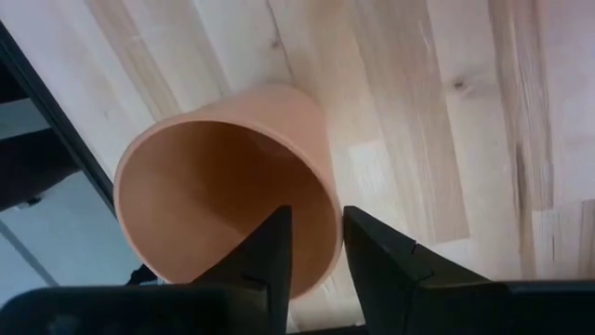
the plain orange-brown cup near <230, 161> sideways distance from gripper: left by 0.052 meters
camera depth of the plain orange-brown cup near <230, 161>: 0.188 meters
